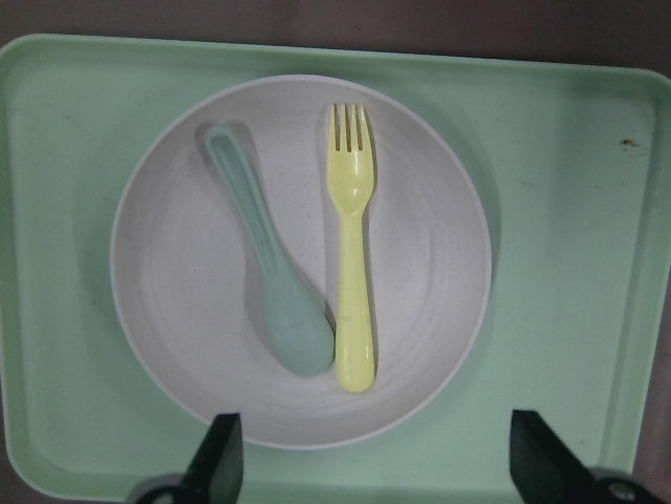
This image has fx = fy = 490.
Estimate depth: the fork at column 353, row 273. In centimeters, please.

26.8 cm

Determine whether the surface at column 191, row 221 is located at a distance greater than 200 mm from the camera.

yep

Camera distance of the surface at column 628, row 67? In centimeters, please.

26.3 cm

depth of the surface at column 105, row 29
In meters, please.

0.255 m

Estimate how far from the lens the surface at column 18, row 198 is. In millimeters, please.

267 mm

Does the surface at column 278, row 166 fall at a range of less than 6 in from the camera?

nope

